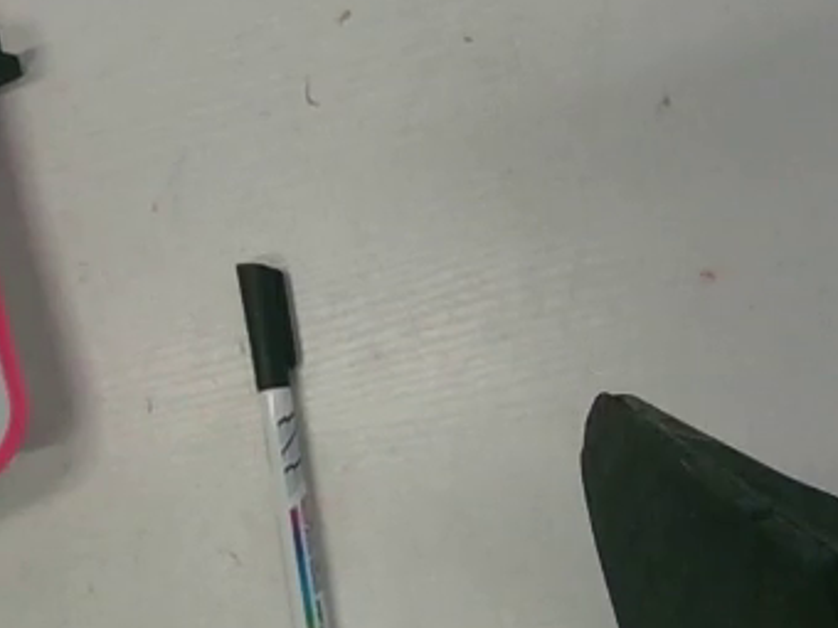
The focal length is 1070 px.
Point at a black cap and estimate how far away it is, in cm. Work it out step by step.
Position in the image: (267, 306)
Opposite edges: (260, 264), (279, 385)
Apparent span = √((279 - 260)² + (385 - 264)²) = 122 px
Physical span ≈ 3.9 cm
Depth = focal length × physical span / apparent span = 1070 × 3.9 / 122 = 34.2 cm
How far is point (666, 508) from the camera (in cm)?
11.6
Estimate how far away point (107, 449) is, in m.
0.367
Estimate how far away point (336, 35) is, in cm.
35.6
